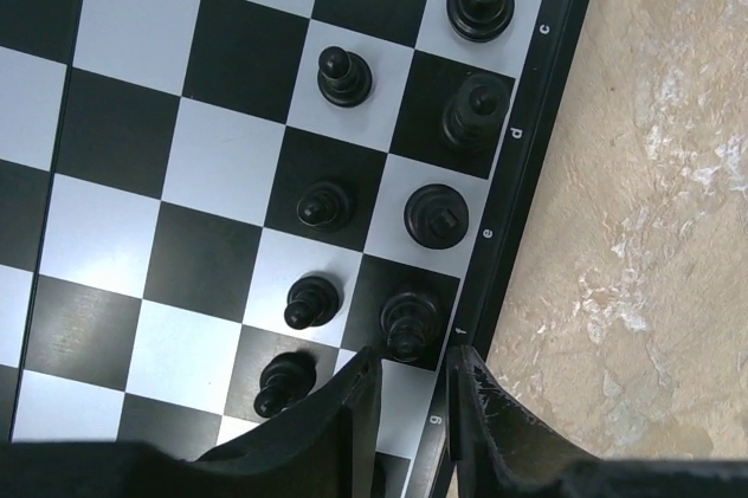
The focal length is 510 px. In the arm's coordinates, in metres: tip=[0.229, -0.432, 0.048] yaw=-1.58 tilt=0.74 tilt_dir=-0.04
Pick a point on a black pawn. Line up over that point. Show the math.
Black pawn: at (345, 71)
Spot straight below the gripper: (422, 349)
Offset right in the image ≈ -0.020 m
Offset up in the image ≈ 0.078 m
Image right, in the arm's axes = (cos(yaw), sin(yaw)) = (cos(-1.58), sin(-1.58)) = (-0.009, -1.000)
Image up, in the arm's axes = (-sin(yaw), cos(yaw)) = (1.000, -0.009)
Move = offset right × image right + offset up × image up = -0.020 × (-0.009, -1.000) + 0.078 × (1.000, -0.009) = (0.078, 0.019) m
Target = tip + move = (0.229, -0.432) + (0.078, 0.019) = (0.307, -0.413) m
Distance to move = √(0.078² + 0.019²) = 0.080 m
Lined up before the move (within 0.02 m)? 0.080 ≥ 0.02, so no
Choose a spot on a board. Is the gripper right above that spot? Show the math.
Board: at (142, 130)
Spot straight below the gripper: (422, 349)
Offset right in the image ≈ -0.084 m
Offset up in the image ≈ 0.066 m
Image right, in the arm's axes = (cos(yaw), sin(yaw)) = (cos(-1.58), sin(-1.58)) = (-0.009, -1.000)
Image up, in the arm's axes = (-sin(yaw), cos(yaw)) = (1.000, -0.009)
Move = offset right × image right + offset up × image up = -0.084 × (-0.009, -1.000) + 0.066 × (1.000, -0.009) = (0.067, 0.083) m
Target = tip + move = (0.229, -0.432) + (0.067, 0.083) = (0.296, -0.349) m
Distance to move = √(0.067² + 0.083²) = 0.107 m
Lined up (within 0.02 m)? 0.107 ≥ 0.02, so no
